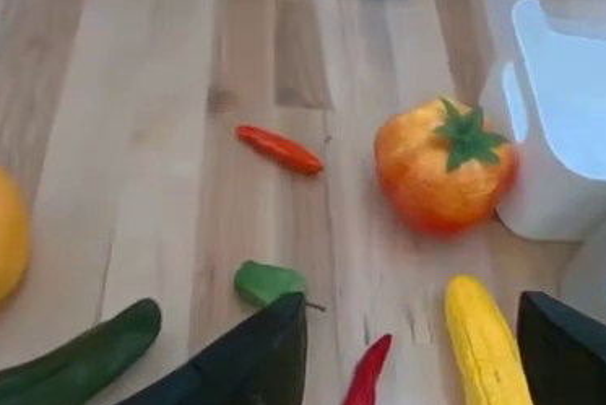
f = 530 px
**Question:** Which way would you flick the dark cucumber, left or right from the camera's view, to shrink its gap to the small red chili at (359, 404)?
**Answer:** right

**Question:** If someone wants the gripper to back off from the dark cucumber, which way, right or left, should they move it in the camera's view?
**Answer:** right

